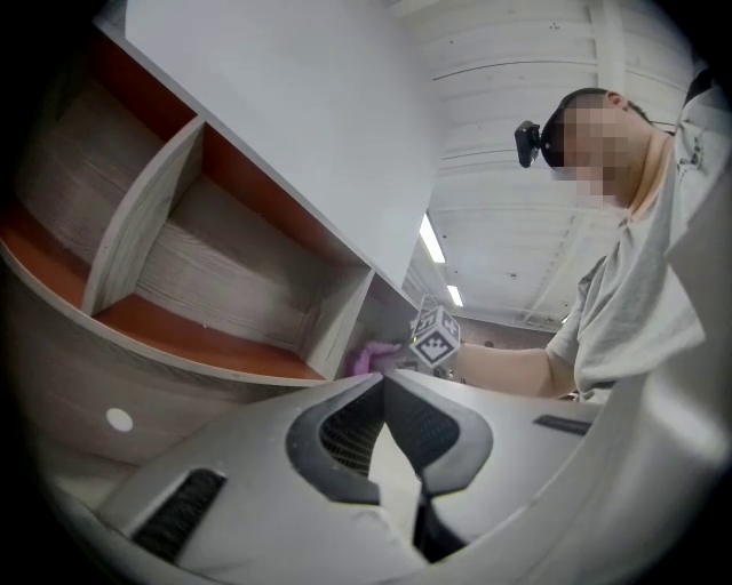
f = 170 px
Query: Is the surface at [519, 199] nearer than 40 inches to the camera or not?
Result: no
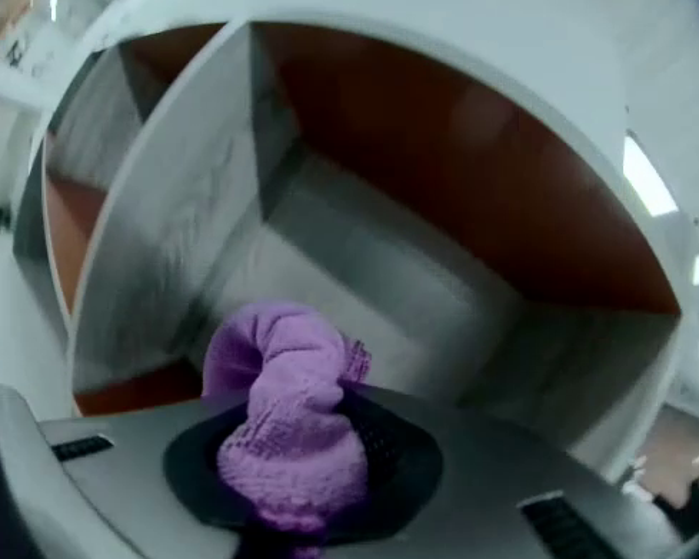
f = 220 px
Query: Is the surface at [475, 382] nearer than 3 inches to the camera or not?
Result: no
